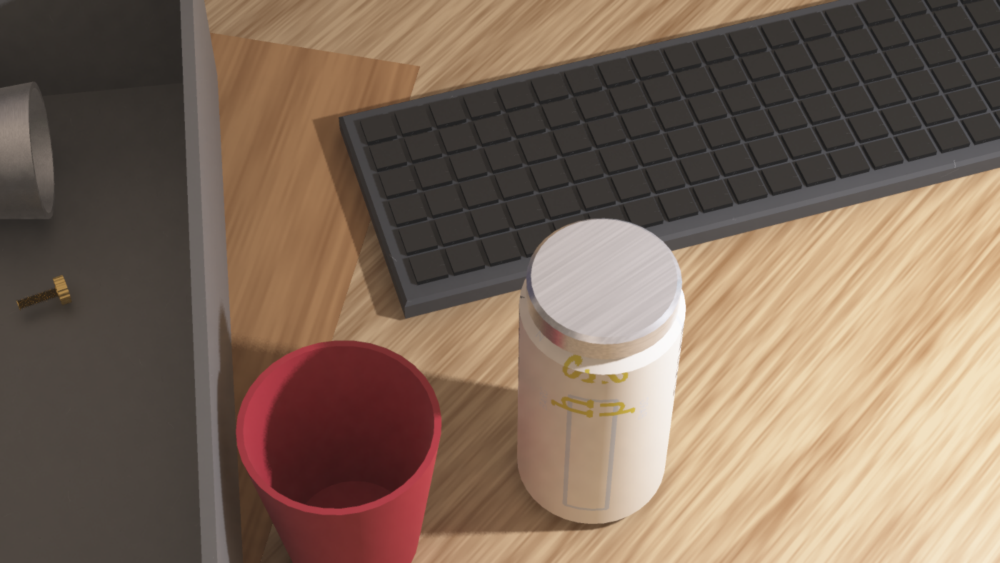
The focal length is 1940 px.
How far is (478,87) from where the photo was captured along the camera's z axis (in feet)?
3.42

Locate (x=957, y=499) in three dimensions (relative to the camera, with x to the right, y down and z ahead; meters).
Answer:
(0.215, 0.102, 0.908)

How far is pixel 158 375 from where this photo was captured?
94.6 centimetres

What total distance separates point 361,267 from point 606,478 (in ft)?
0.65

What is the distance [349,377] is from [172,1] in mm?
263

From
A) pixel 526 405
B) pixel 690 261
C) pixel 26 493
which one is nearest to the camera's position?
pixel 526 405

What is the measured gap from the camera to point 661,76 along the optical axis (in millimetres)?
1042

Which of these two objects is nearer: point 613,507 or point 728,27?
point 613,507

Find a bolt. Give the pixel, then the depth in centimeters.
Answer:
[48, 294], 96.3 centimeters

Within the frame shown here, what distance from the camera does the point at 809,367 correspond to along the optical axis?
0.95 m

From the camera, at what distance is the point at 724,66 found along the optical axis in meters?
1.05

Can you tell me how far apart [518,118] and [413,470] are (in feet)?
0.76

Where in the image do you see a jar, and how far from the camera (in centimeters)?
(597, 369), 79.3 centimeters

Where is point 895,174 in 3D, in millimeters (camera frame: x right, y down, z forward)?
(205, -55, 1005)

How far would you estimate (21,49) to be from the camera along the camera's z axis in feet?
3.35

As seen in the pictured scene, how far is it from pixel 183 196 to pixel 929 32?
41.4cm

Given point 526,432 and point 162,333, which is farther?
point 162,333

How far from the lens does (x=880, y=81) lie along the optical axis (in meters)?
1.04

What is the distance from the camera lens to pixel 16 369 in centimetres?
94.8
